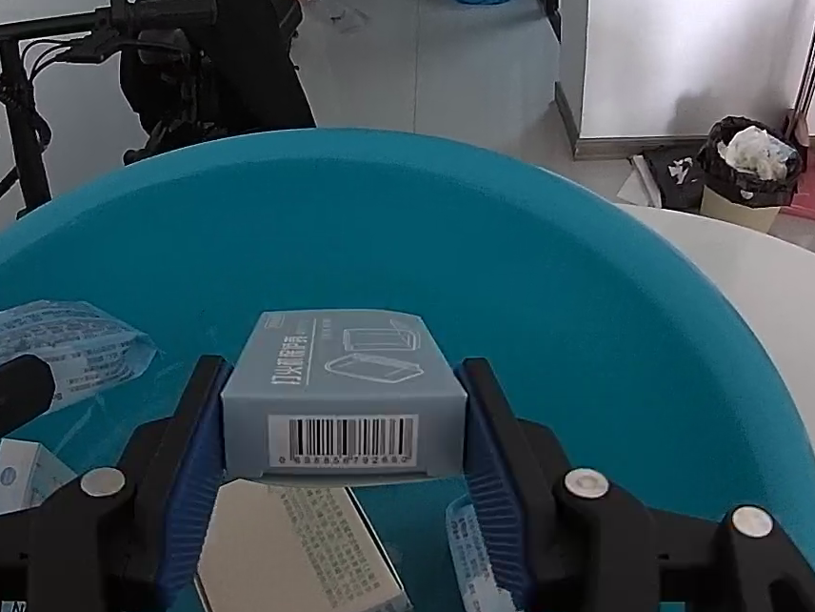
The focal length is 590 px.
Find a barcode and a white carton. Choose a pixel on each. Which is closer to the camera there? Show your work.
Barcode: pixel (344, 441), depth ~ 9.9 cm
White carton: pixel (302, 576), depth ~ 14.9 cm
Compare the depths: 9.9 < 14.9
Answer: barcode
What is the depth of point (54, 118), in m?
1.30
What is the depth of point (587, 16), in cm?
122.9
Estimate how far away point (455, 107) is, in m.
1.78
